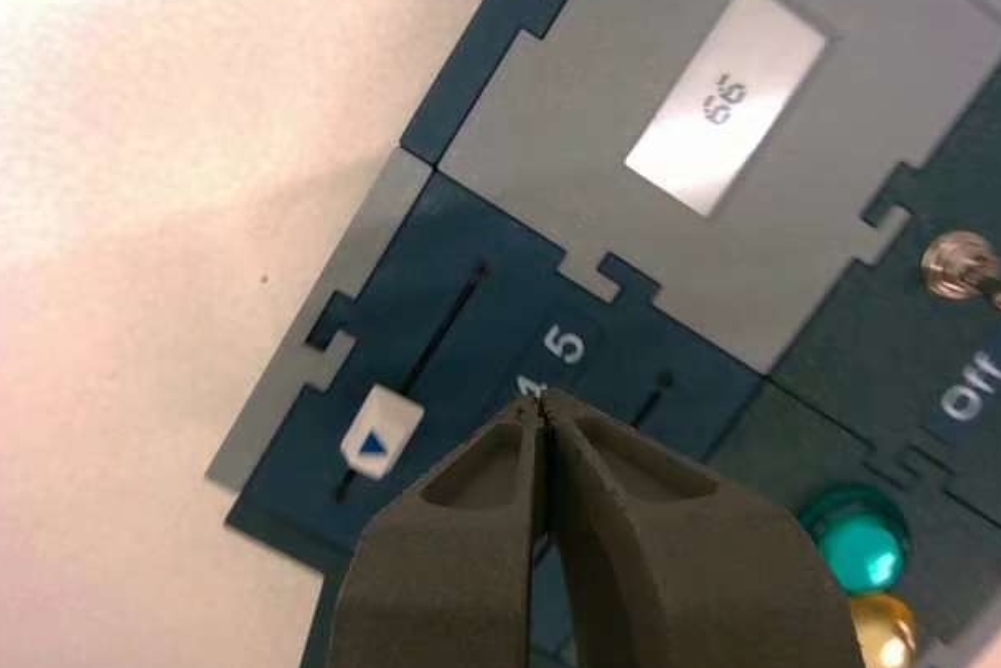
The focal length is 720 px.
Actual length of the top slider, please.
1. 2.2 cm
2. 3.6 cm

1. 2.2 cm

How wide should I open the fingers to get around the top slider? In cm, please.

1.4 cm

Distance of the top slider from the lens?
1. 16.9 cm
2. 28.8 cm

1. 16.9 cm

